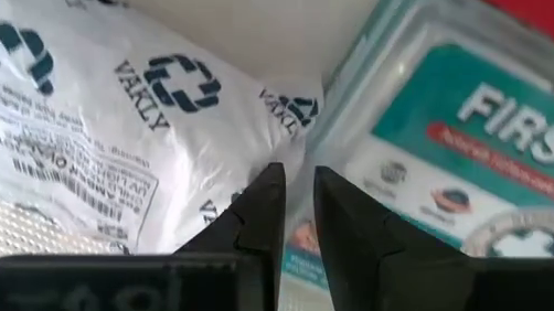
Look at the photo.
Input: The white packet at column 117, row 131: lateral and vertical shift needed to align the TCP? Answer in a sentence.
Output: Relative to where the gripper currently aims, the white packet at column 117, row 131 lies 2.3 inches to the left and 0.5 inches up.
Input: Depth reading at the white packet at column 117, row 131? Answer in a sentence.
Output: The photo places the white packet at column 117, row 131 at a depth of 4.5 inches.
